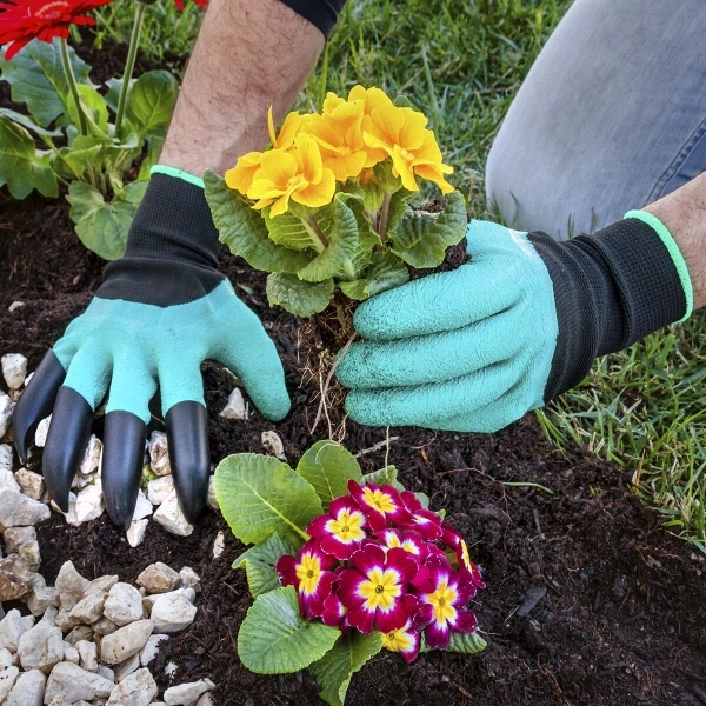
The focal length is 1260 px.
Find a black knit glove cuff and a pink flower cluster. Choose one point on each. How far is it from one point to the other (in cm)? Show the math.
Black knit glove cuff: pixel (608, 295), depth ≈ 89.1 cm
Pink flower cluster: pixel (385, 570), depth ≈ 81.0 cm
Offset across the image ≈ 24.1 cm
Depth offset = 89.1 − 81.0 = 8.1 cm
Distance = √(offset across the image² + depth offset²) = √(24.1² + 8.1²) = 25.4 cm
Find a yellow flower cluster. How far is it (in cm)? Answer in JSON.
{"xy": [339, 152], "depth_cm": 72.9}
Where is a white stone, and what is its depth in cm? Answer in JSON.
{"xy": [75, 685], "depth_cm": 85.5}
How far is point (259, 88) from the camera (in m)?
1.071
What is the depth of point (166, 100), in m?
1.156
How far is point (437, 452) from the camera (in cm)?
103.0
